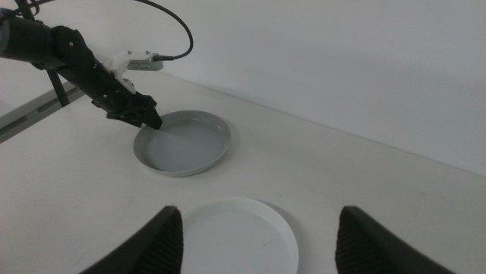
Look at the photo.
<question>In the wrist camera image, what side-to-side and up-down translation aligns the tool tip with the white bowl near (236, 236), in millimeters?</question>
<answer>18 millimeters to the left and 246 millimeters down</answer>
<question>If the hand keeps moving straight where it points, how far until the fingertips are level with the white bowl, in millimeters?</question>
<answer>329 millimeters</answer>
